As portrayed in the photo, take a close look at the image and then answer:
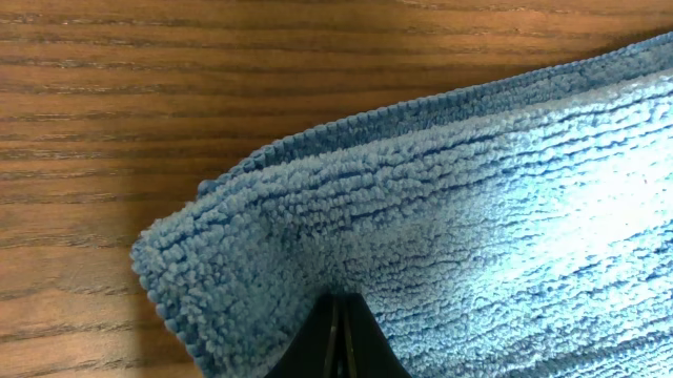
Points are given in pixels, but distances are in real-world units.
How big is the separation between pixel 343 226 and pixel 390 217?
0.013 meters

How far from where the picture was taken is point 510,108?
102 millimetres

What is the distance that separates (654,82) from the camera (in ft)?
0.338

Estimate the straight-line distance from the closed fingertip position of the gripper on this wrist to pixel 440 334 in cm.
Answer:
3.2

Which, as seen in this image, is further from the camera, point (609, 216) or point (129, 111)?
point (609, 216)

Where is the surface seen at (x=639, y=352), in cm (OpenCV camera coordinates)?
(10.3, 5.6, 11.6)

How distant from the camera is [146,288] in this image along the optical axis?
0.265 feet

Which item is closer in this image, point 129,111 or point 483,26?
point 129,111

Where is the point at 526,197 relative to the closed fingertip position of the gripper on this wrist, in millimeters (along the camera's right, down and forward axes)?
(54, -31, 1)

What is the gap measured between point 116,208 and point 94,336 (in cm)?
3.3

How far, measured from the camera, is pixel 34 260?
0.266 ft

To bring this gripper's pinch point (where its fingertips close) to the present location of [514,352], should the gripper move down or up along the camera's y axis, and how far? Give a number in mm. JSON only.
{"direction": "down", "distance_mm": 17}

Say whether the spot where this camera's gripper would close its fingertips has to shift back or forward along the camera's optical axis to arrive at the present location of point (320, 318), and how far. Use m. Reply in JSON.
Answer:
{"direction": "back", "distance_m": 0.019}

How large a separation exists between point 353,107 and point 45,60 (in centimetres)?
7.5

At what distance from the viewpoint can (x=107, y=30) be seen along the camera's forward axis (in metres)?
0.081

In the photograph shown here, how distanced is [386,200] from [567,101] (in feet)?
0.207

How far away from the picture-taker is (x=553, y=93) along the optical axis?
10.5cm

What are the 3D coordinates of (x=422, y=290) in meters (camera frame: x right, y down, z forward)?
(0.023, 0.028, 0.095)

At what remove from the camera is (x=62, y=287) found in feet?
0.272

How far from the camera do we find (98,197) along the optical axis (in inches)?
3.28

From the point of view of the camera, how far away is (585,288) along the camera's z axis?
0.353 ft

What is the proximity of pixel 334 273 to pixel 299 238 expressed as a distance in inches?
0.54

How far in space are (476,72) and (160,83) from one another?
0.298ft

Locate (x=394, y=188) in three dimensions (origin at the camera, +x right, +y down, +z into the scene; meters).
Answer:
(0.014, 0.000, 0.088)
